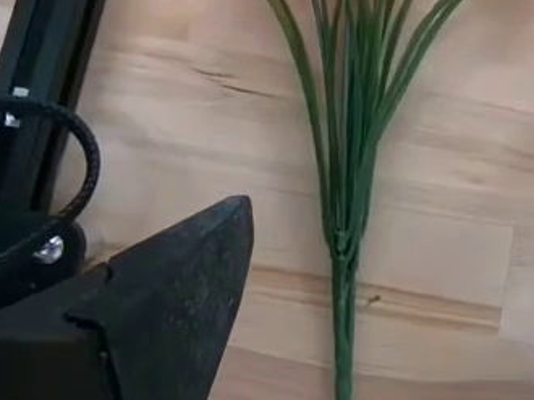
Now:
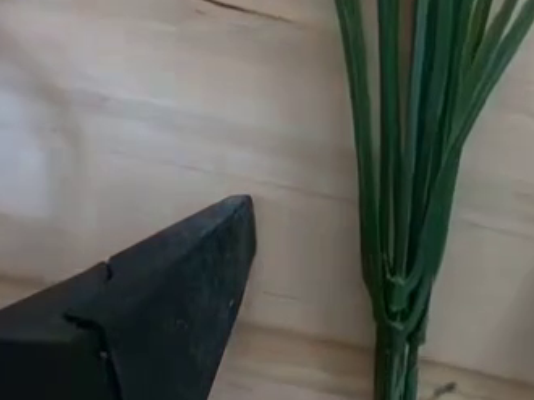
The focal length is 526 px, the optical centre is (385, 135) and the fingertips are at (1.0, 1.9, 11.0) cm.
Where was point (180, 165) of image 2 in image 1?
[216, 181]
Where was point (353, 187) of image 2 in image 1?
[316, 187]
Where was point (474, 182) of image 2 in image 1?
[390, 183]
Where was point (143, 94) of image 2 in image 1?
[197, 142]
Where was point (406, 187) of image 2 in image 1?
[347, 186]
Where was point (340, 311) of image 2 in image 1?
[312, 256]
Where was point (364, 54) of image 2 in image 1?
[320, 113]
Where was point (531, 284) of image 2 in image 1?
[423, 238]
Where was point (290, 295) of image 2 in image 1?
[282, 249]
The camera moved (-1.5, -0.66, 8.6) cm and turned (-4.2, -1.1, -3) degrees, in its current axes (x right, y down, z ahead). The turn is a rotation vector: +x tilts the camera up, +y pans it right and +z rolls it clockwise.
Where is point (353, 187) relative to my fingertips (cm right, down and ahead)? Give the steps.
Same point in image 1: (316, 187)
Lens distortion: small
With the camera's turn undone = (316, 187) rotated by (4.2, 1.1, 3) degrees = (325, 145)
Parallax in y = 145 − 187 = -42 px
Pixels from centre = 145 − 135 = 10 px
Depth = (focal length × move down − pixels from centre × move ahead) ÷ parallax = (526 × (-0.66) − 10 × 8.6) ÷ (-42) = (-347.16 − 86) ÷ (-42) = -433.16 ÷ (-42) = 10.3 cm
Right of the camera = (x − centre x) × depth ÷ focal length = (353 − 385) × 10.3 ÷ 526 = -0.6 cm
Down from the camera = (y − centre y) × depth ÷ focal length = (187 − 135) × 10.3 ÷ 526 = 1.0 cm
From the fingertips = (right, down, depth) − fingertips = (-0.6, 1.0, 10.3) − (1.0, 1.9, 11.0) = (-1.6, -0.9, -0.7) cm
Between the fingers? maybe
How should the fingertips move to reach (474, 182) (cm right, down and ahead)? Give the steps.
Same point in image 1: (390, 183)
Lens distortion: small
With the camera's turn undone = (390, 183) rotated by (4.2, 1.1, 3) degrees = (399, 145)
Parallax in x = 399 − 474 = -75 px
Pixels from centre = 399 − 385 = 14 px
Depth = (focal length × move right − pixels from centre × move ahead) ÷ parallax = (526 × (-1.5) − 14 × 8.6) ÷ (-75) = (-789 − 120.4) ÷ (-75) = -909.4 ÷ (-75) = 12.1 cm
Right of the camera = (x − centre x) × depth ÷ focal length = (474 − 385) × 12.1 ÷ 526 = 2.0 cm
Down from the camera = (y − centre y) × depth ÷ focal length = (182 − 135) × 12.1 ÷ 526 = 1.1 cm
From the fingertips = (right, down, depth) − fingertips = (2.0, 1.1, 12.1) − (1.0, 1.9, 11.0) = (1.0, -0.8, 1.1) cm
Between the fingers? maybe
